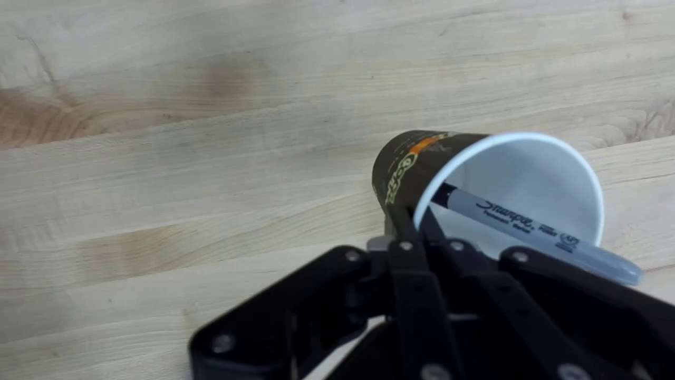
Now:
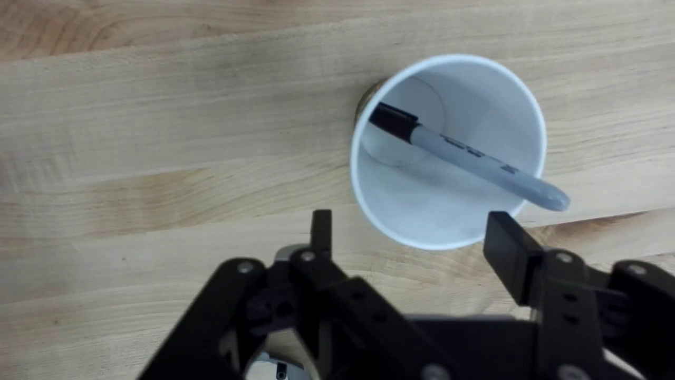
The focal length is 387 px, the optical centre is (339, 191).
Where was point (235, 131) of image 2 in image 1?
[197, 195]
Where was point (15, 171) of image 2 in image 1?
[14, 235]
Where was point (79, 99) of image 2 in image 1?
[65, 176]
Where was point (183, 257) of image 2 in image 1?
[160, 296]
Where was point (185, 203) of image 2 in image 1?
[159, 253]
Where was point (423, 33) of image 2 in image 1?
[346, 112]
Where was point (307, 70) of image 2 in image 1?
[253, 145]
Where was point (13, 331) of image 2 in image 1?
[18, 363]
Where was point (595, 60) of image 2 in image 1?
[490, 125]
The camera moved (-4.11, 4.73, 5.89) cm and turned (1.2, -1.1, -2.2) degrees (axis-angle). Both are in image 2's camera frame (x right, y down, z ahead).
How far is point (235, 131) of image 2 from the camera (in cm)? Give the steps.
In image 1: (197, 195)
Lens distortion: small
With the camera's turn undone = (197, 195) rotated by (-1.2, 1.1, 2.2) degrees = (205, 198)
Disparity in y = 198 - 131 = 67 px
Pixels from centre = 198 - 191 = 7 px
Depth = (focal length * move down - pixels from centre * move ahead) / disparity = (387 * 4.73 - 7 * 5.89) / 67 = (1830.51 - 41.23) / 67 = 1789.28 / 67 = 26.7 cm
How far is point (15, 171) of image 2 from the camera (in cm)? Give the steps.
In image 1: (14, 235)
Lens distortion: small
With the camera's turn undone = (14, 235) rotated by (-1.2, 1.1, 2.2) degrees = (24, 230)
Disparity in y = 230 - 171 = 59 px
Pixels from centre = 230 - 191 = 39 px
Depth = (focal length * move down - pixels from centre * move ahead) / disparity = (387 * 4.73 - 39 * 5.89) / 59 = (1830.51 - 229.71) / 59 = 1600.8 / 59 = 27.1 cm
